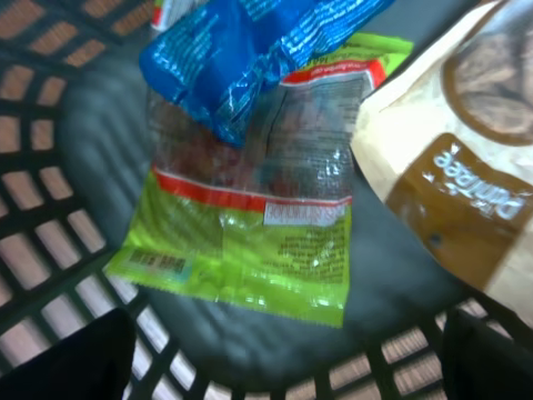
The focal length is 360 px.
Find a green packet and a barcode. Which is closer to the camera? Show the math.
Green packet: pixel (238, 239), depth ≈ 19.2 cm
Barcode: pixel (161, 261), depth ≈ 21.7 cm
Compare the depths: 19.2 < 21.7
Answer: green packet
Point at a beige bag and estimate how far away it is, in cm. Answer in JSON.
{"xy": [489, 145], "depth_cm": 18.3}
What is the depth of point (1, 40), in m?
0.152
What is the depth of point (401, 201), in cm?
19.1
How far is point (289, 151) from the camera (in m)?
0.181
